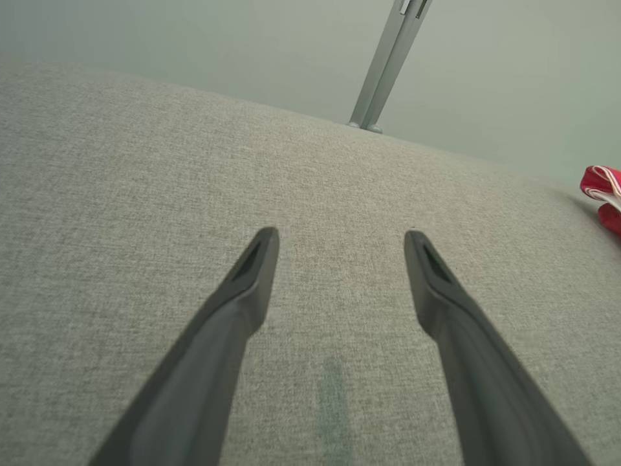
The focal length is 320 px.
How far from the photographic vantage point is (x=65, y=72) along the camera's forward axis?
0.260 meters

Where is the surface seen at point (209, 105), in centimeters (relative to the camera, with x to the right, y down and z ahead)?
(-9.0, -11.6, 28.6)

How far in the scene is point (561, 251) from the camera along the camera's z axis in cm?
26.5

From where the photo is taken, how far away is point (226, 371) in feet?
0.221

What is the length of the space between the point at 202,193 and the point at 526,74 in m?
0.769

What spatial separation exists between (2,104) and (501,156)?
0.916 m

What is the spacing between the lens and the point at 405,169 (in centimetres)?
29.6

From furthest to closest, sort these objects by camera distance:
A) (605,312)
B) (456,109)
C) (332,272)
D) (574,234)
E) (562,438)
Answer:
1. (456,109)
2. (574,234)
3. (605,312)
4. (332,272)
5. (562,438)

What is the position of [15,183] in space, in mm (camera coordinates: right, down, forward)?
(-148, -25, 162)

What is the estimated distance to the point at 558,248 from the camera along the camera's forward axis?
0.874 feet

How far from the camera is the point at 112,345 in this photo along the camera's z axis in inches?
4.86

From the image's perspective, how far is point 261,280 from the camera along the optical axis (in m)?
0.084

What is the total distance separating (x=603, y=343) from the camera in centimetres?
19.6

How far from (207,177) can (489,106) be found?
2.375 ft

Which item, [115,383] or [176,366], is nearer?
[176,366]

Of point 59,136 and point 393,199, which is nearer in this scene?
point 59,136

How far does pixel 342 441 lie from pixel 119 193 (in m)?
0.162

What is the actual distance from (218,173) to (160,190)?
1.52 inches

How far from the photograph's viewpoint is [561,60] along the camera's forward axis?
0.622m

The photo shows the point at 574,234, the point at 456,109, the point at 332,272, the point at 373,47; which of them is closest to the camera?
the point at 332,272

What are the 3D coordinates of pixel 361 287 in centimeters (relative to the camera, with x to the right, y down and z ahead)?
(2.8, 3.0, 17.4)

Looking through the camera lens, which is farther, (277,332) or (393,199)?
(393,199)

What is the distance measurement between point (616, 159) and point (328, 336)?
1.131m
